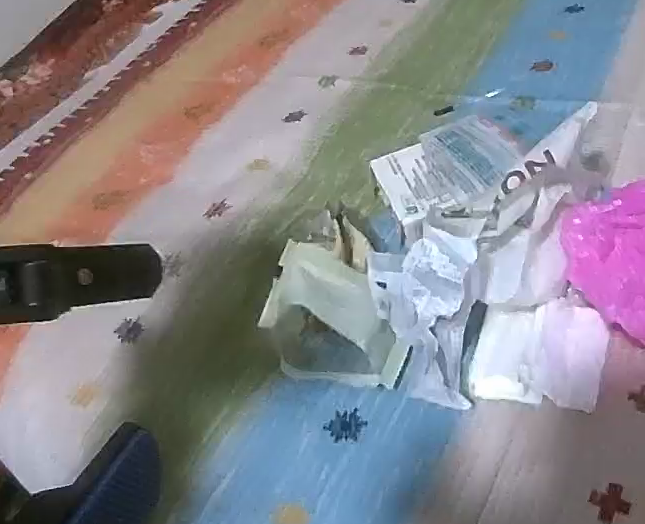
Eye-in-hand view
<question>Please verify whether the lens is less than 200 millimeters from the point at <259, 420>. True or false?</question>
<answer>False.</answer>
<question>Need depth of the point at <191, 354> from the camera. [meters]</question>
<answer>Its depth is about 0.396 meters.</answer>
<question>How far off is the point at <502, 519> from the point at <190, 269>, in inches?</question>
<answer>It's about 11.2 inches.</answer>
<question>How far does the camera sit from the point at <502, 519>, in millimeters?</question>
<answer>The camera is 259 millimeters from the point at <502, 519>.</answer>
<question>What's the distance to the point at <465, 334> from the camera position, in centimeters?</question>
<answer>About 32.3 centimeters.</answer>
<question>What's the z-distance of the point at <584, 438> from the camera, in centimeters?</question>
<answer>I'd estimate 27.2 centimeters.</answer>
